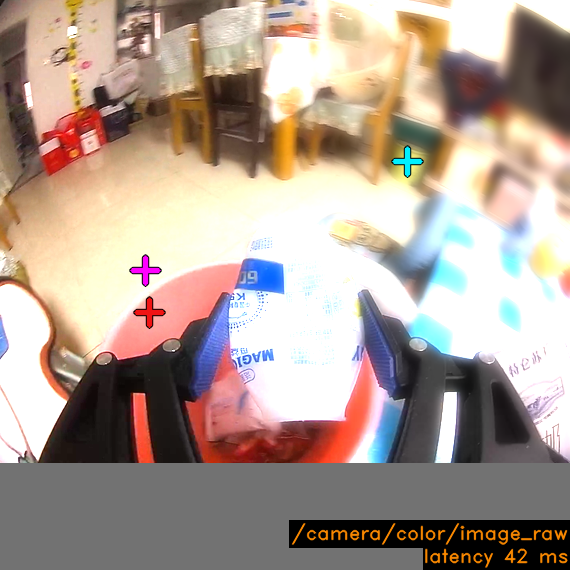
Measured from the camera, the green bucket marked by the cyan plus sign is 132.8 centimeters away.
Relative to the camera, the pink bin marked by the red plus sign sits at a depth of 18.9 centimeters.
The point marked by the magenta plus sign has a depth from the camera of 84.8 centimeters.
